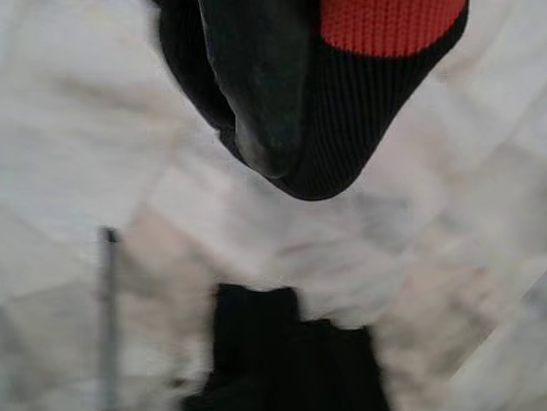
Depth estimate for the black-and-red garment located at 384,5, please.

0.057 meters

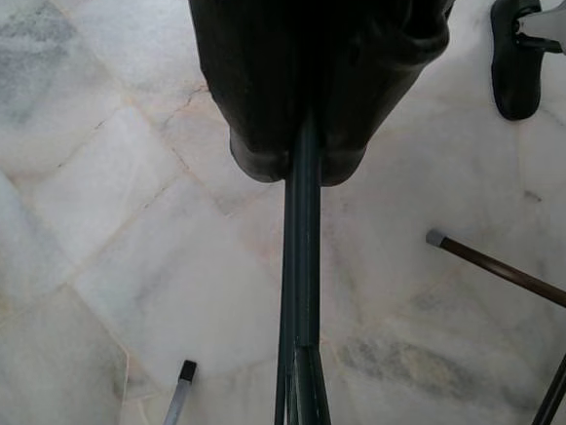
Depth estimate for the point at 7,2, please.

0.603 meters

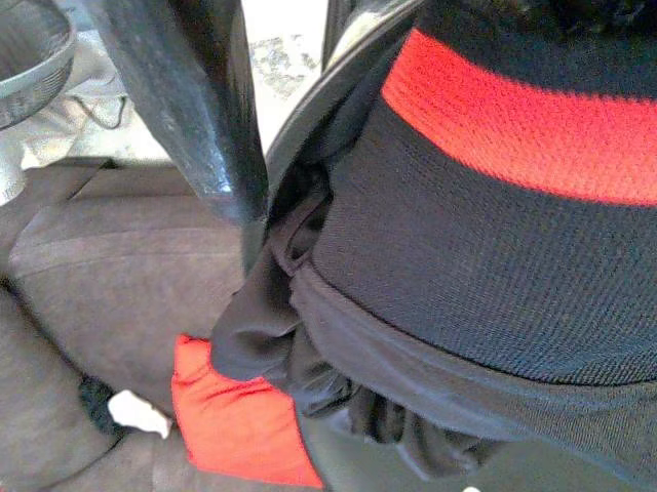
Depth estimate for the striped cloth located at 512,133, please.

0.065 meters

